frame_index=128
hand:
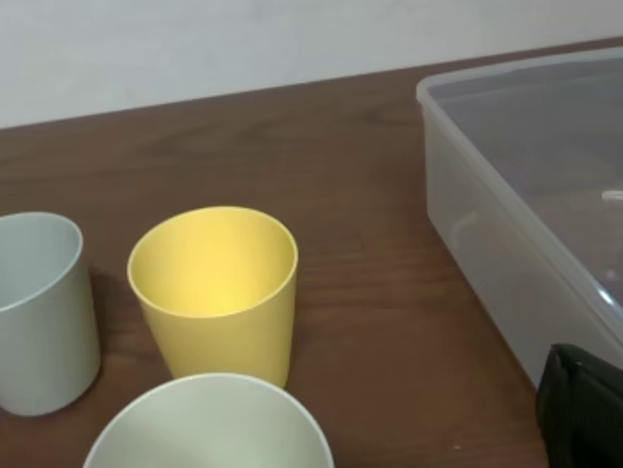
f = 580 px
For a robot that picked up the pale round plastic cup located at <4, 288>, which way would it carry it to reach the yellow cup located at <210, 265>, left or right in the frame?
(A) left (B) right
(B) right
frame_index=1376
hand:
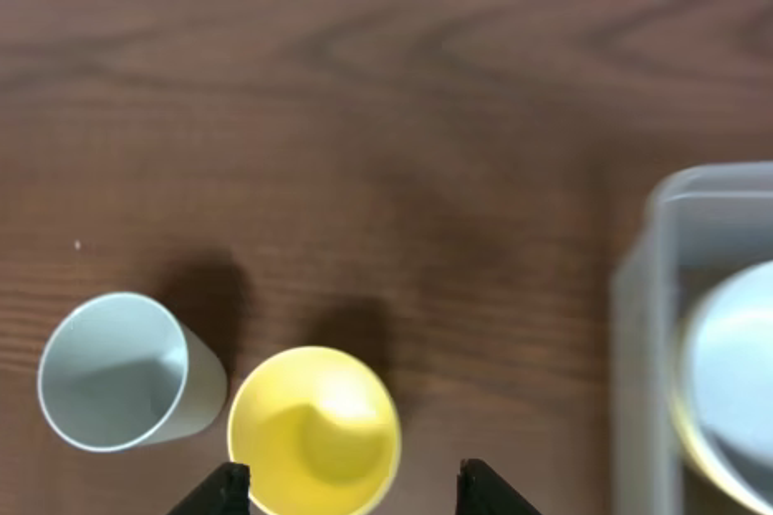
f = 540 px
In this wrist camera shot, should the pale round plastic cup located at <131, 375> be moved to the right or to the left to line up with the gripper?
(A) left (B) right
(B) right
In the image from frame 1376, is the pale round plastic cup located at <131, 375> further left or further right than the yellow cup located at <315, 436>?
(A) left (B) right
(A) left
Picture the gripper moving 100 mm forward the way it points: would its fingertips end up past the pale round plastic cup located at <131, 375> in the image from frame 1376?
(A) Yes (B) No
(B) No
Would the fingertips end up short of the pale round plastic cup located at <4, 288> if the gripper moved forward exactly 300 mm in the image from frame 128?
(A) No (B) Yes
(A) No
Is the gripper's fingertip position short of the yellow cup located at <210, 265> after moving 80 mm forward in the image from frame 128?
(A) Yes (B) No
(A) Yes
